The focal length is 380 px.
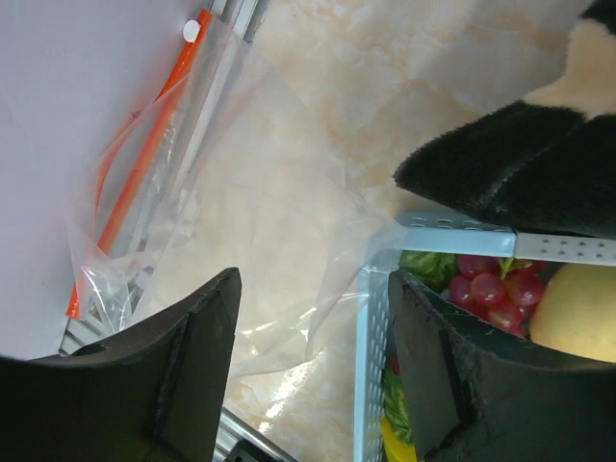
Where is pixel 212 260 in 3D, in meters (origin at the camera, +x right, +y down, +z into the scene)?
(-0.083, 0.024, 0.311)

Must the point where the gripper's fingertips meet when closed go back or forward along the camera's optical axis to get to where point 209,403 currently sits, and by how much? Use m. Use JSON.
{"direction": "back", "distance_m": 0.042}

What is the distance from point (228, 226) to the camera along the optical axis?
296 mm

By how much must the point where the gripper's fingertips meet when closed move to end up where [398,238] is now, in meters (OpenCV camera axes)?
(0.038, -0.016, 0.019)

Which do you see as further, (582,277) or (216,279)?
(582,277)

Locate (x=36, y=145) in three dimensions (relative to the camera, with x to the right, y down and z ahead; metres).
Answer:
(-0.176, -0.054, 0.236)

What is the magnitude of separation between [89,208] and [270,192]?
15.8 centimetres

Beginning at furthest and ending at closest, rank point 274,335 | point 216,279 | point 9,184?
point 274,335, point 9,184, point 216,279

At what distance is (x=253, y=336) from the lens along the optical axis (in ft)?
1.048

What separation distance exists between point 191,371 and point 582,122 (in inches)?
5.74

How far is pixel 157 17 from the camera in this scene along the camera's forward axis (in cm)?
24.9

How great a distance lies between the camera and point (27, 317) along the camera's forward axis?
13.09 inches

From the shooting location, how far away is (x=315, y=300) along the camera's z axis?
29.2 cm

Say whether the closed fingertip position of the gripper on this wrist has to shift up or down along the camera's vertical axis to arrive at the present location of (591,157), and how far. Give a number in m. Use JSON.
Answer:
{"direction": "up", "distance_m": 0.044}

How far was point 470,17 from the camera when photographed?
0.660ft

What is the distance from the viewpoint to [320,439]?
0.332m

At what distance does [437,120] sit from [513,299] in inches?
4.37

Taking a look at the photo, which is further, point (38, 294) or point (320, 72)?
point (38, 294)

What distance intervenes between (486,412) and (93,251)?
1.137ft

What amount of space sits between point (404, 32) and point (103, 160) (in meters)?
0.233

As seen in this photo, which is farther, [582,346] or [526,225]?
[582,346]

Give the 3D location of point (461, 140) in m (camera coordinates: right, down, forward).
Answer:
(0.066, -0.041, 0.166)

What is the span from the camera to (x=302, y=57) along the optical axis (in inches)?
9.48

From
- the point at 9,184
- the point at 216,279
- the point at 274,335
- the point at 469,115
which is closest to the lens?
the point at 216,279

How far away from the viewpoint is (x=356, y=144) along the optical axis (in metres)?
0.243

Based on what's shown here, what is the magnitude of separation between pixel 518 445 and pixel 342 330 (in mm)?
237

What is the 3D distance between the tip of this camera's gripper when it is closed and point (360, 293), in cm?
4.7
